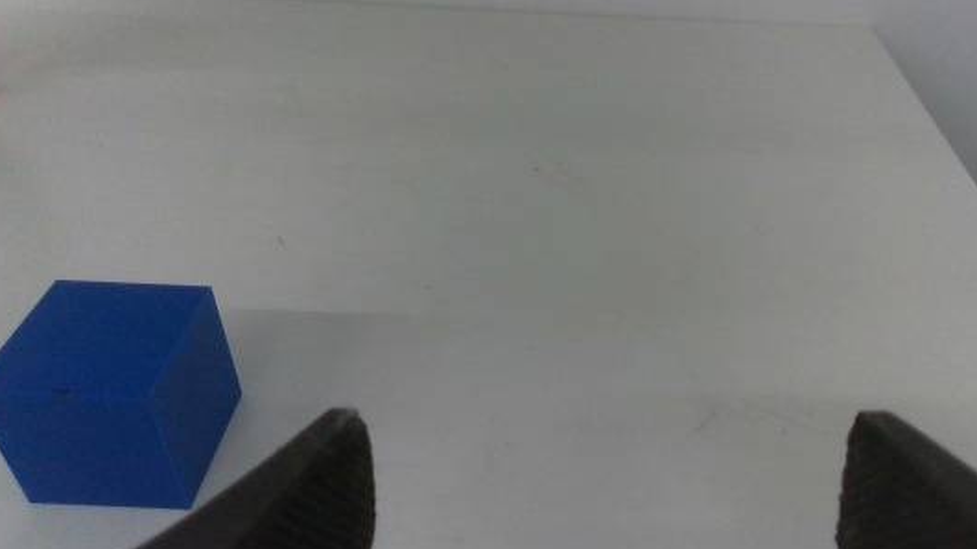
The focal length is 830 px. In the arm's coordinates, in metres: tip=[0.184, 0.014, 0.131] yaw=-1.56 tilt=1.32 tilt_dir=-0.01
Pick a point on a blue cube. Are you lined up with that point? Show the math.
Blue cube: pixel (113, 395)
Where the gripper would land if lowered straight down: below the image
Offset right in the image ≈ -0.131 m
Offset up in the image ≈ 0.091 m
Image right, in the arm's axes = (cos(yaw), sin(yaw)) = (cos(-1.56), sin(-1.56)) = (0.011, -1.000)
Image up, in the arm's axes = (-sin(yaw), cos(yaw)) = (1.000, 0.011)
Move = offset right × image right + offset up × image up = -0.131 × (0.011, -1.000) + 0.091 × (1.000, 0.011) = (0.090, 0.132) m
Goal = tip + move = (0.184, 0.014) + (0.090, 0.132) = (0.274, 0.146) m
Length of the move = √(0.090² + 0.132²) = 0.160 m
Lined up (within 0.02 m)? 0.160 ≥ 0.02, so no
